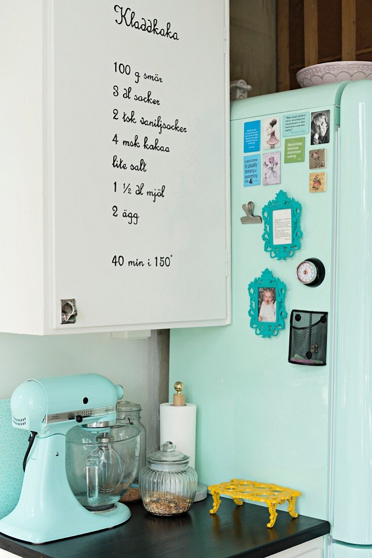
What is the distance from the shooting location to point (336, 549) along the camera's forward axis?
176cm

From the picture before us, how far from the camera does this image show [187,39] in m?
1.87

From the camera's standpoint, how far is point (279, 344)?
1.90 metres

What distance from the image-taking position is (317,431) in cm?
180

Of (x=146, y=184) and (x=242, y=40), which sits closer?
(x=146, y=184)

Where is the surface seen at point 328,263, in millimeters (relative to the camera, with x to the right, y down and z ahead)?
(371, -40, 1791)

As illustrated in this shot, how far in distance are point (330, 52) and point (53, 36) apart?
1.38 m

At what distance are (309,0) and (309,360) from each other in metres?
1.53

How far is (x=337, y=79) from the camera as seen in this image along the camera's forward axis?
196cm

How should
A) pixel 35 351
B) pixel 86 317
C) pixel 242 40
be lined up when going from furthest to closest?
pixel 242 40
pixel 35 351
pixel 86 317

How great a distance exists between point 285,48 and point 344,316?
1412mm

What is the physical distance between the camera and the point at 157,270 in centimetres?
178

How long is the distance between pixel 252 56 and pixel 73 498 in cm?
179

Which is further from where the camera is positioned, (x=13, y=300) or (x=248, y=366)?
(x=248, y=366)

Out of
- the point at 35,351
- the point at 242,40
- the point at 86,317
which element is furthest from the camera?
the point at 242,40

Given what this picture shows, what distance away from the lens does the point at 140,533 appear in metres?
1.70

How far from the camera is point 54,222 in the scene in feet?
5.05

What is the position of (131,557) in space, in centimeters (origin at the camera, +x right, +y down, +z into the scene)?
(-12, 62, 153)

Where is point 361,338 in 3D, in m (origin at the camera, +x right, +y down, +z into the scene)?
(0.44, 0.15, 1.72)

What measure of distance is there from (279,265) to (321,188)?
0.79 ft

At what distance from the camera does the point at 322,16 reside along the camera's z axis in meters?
2.61

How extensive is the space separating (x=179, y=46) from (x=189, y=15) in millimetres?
104
